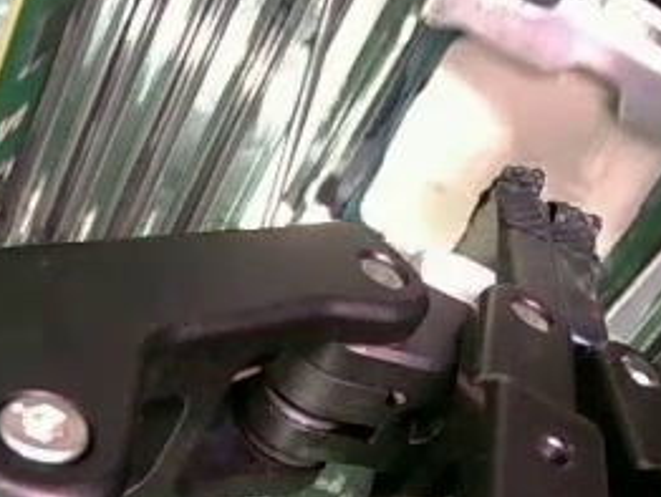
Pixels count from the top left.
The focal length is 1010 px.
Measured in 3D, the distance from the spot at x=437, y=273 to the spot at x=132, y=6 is 7.1 centimeters.
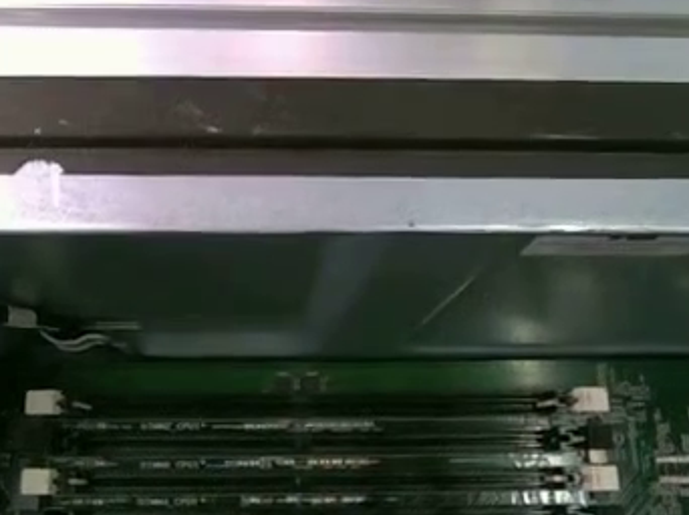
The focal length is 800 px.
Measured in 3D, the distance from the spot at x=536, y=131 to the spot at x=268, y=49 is 20.4 centimeters.
